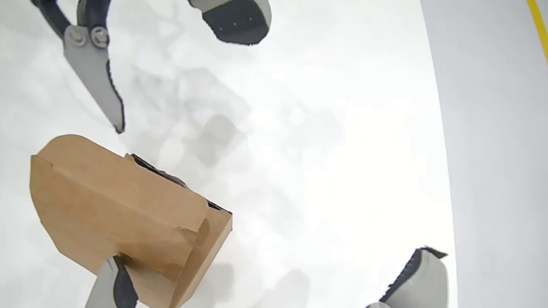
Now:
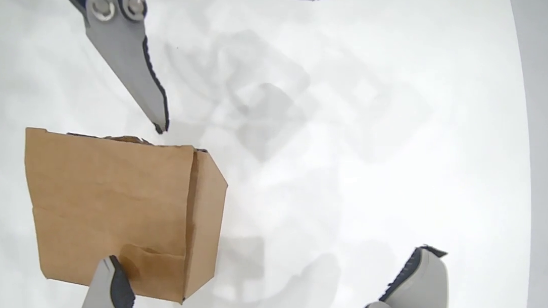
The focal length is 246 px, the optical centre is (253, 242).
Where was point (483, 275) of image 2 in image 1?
hidden
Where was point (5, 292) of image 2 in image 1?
out of view
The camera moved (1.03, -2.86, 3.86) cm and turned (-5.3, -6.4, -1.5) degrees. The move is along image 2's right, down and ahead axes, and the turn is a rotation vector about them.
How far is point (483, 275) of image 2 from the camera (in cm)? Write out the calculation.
Match in image 1: hidden, so can't triangulate
Depth by eye ≈ 19.3 cm
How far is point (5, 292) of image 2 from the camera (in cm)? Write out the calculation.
Match in image 1: out of view, so can't triangulate
Depth by eye ≈ 22.0 cm
